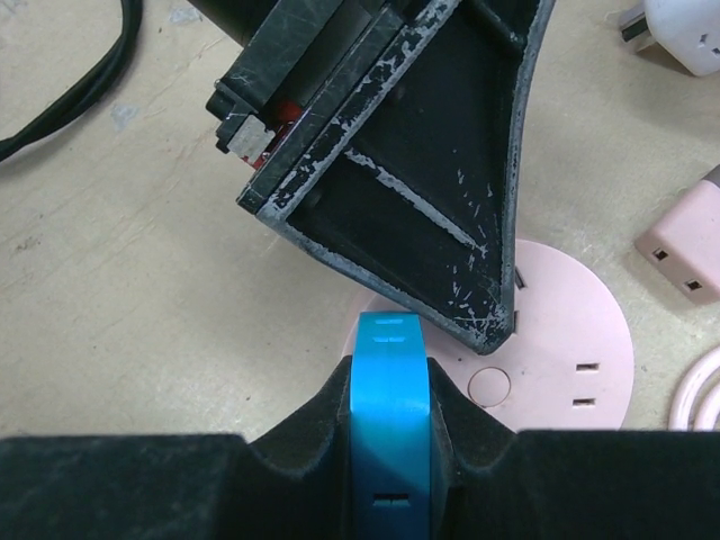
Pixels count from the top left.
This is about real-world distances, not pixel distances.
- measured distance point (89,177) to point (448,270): 23 cm.
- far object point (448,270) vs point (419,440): Point (448,270).
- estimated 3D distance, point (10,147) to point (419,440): 29 cm.
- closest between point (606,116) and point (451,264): Point (451,264).
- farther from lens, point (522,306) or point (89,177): Point (89,177).
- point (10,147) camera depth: 28 cm.
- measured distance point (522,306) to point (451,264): 9 cm.
